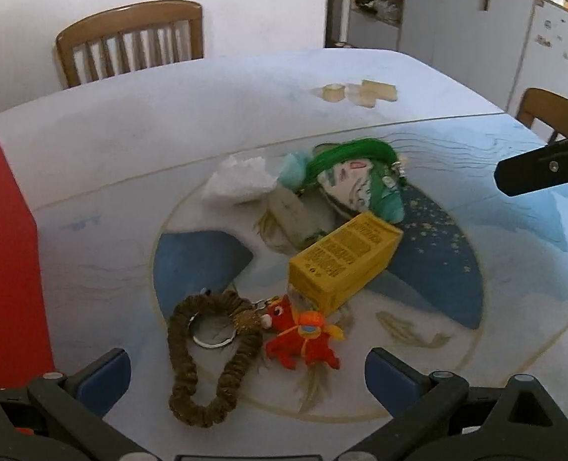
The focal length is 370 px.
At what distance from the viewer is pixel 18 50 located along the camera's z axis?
837 millimetres

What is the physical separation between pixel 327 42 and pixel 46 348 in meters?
3.150

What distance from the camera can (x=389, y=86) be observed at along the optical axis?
46.9 cm

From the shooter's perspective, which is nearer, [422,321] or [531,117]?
[422,321]

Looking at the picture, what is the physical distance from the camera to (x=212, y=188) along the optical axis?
0.280 metres

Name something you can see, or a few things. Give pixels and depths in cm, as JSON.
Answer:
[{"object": "yellow box", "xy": [345, 257], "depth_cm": 22.0}]

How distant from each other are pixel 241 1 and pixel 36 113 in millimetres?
935

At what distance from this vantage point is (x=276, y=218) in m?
0.269

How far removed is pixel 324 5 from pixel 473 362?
4.610ft

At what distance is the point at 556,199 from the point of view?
1.151 feet

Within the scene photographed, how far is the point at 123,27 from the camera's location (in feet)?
3.000

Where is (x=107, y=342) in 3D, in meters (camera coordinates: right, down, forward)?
(-0.107, 0.067, 0.202)

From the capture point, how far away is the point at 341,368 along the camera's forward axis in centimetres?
20.1

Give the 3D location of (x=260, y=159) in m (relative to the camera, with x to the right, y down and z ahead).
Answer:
(-0.018, -0.057, 0.292)

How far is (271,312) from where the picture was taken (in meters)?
0.215

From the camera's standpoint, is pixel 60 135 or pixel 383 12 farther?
pixel 383 12

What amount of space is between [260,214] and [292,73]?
31.8 centimetres

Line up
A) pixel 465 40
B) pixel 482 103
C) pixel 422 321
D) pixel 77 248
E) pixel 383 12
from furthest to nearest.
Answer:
pixel 383 12
pixel 465 40
pixel 482 103
pixel 77 248
pixel 422 321
